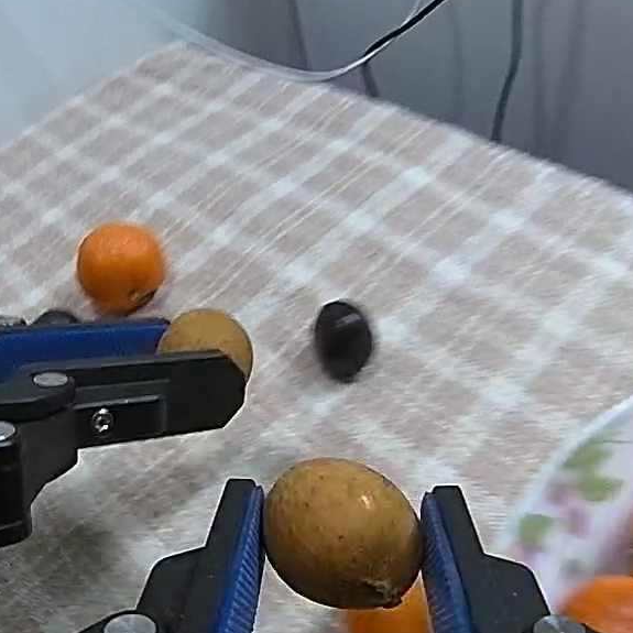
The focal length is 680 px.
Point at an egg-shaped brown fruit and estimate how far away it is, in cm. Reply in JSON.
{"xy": [339, 533], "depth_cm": 11.0}
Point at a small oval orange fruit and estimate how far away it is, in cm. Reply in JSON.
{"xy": [119, 265], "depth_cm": 25.9}
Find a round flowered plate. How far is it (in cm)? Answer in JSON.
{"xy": [571, 543], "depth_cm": 16.1}
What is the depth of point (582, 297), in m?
0.247
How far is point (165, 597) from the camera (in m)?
0.089
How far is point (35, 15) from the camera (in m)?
0.383
